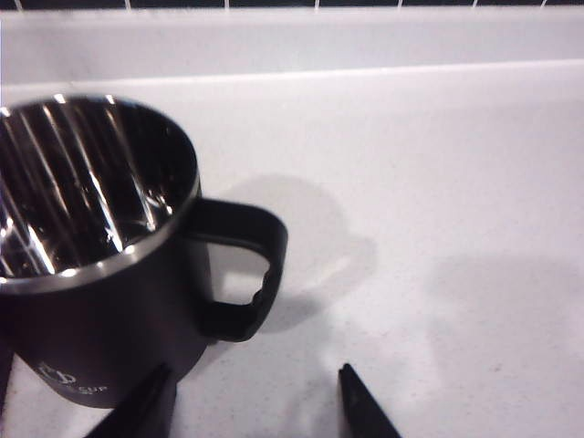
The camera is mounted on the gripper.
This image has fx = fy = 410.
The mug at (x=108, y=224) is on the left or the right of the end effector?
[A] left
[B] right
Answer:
A
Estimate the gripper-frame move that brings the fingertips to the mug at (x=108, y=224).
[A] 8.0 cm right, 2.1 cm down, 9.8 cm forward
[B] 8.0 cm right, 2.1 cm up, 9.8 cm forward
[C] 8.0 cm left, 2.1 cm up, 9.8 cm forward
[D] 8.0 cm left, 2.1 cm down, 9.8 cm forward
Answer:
D
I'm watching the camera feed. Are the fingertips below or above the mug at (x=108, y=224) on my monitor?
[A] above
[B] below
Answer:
B
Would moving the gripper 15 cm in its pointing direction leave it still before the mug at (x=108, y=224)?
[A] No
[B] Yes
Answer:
A
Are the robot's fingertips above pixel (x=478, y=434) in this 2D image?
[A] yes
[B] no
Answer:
A
